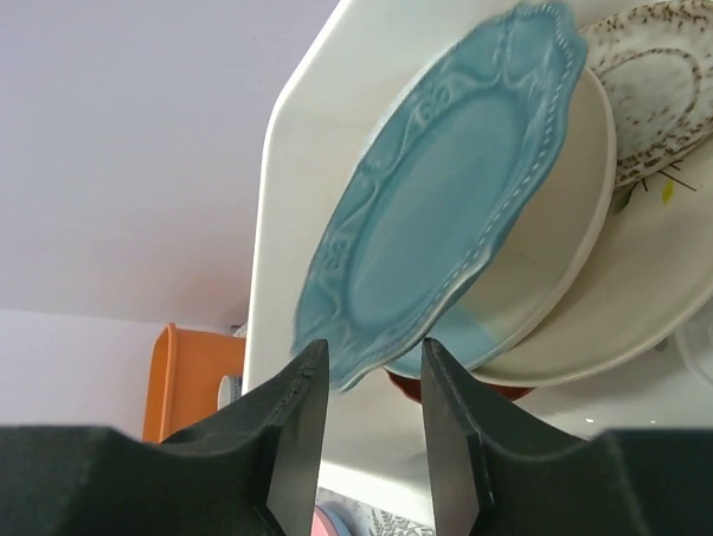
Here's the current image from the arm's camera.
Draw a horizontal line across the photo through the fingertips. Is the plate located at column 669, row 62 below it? no
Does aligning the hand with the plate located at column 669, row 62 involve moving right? yes
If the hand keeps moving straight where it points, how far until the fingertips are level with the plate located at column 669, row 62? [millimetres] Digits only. 149
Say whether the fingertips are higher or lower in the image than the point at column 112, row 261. lower
